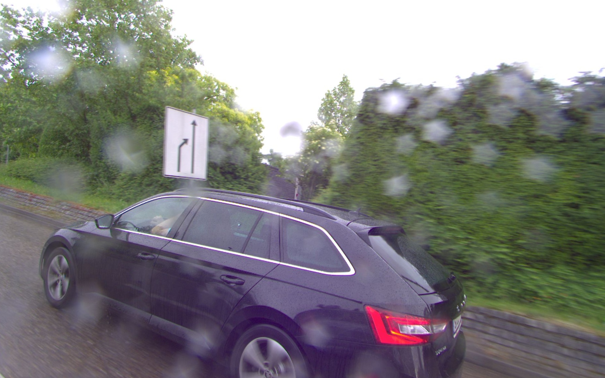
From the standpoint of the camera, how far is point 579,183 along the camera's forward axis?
4906 mm

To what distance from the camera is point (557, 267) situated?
492 cm

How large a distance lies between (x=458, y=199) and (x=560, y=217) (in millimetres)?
1344

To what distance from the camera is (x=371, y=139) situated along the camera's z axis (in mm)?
6410

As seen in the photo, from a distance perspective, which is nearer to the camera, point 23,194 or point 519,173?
point 519,173

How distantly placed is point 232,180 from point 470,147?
7.72 meters

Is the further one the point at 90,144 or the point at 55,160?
the point at 55,160

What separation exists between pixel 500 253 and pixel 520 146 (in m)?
1.69

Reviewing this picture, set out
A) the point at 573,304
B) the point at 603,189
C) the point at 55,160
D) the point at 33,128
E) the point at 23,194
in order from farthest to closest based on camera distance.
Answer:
the point at 33,128
the point at 55,160
the point at 23,194
the point at 603,189
the point at 573,304

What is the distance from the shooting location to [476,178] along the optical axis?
535 centimetres

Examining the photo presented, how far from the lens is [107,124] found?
462 inches

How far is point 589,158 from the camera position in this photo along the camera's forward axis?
506 cm

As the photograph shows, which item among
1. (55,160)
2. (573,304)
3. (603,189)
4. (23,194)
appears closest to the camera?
(573,304)

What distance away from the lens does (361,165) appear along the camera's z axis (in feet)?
20.8

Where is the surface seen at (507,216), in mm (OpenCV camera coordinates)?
(3061, 401, 5023)

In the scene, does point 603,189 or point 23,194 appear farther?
point 23,194

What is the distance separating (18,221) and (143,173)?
3.29 m

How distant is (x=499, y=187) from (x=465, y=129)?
119cm

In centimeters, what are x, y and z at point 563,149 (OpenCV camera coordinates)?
(403, -58, 521)

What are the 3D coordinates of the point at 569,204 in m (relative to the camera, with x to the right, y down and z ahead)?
(3.87, 0.22, 4.88)

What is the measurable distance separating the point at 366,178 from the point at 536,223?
105 inches

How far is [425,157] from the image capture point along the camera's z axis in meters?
5.87

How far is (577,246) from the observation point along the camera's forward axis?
4.82 metres
